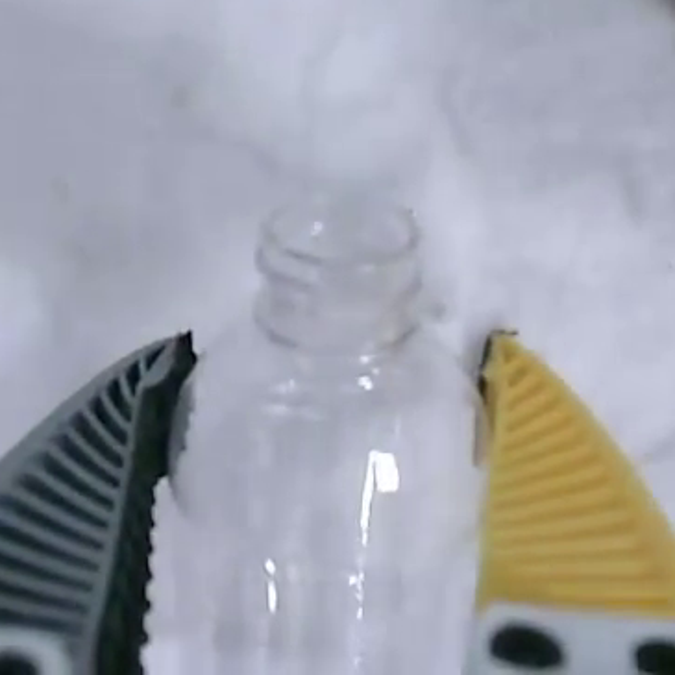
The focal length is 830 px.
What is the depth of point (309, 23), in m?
0.131
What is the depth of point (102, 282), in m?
0.143
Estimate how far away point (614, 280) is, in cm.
14.4
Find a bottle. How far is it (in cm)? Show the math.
Pixel: (326, 479)
Edge pixels: (174, 436), (481, 436)
Size in the image = 481 - 174 = 307 px
Real size ≈ 4.3 cm
Distance = focal length · real size / size in the image = 830 · 4.3 / 307 = 11.6 cm
